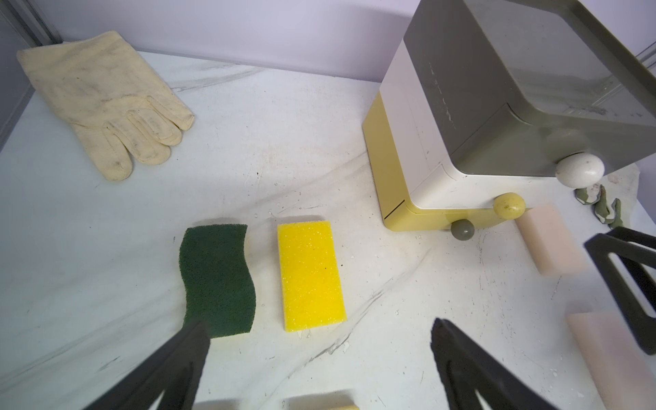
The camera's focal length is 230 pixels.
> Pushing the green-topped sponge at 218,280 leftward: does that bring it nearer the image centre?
no
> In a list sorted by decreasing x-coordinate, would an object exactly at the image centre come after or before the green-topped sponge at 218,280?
before
